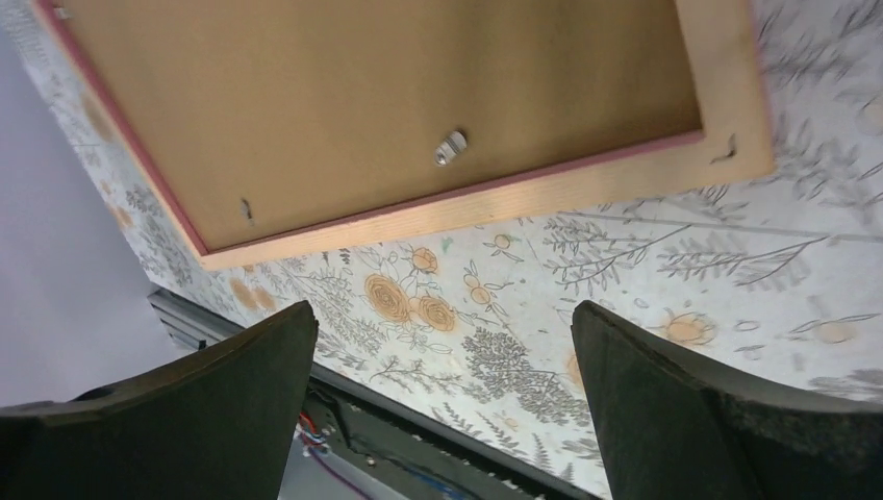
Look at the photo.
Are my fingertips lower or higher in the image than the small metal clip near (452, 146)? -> Lower.
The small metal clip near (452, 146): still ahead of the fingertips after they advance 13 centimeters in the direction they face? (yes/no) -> No.
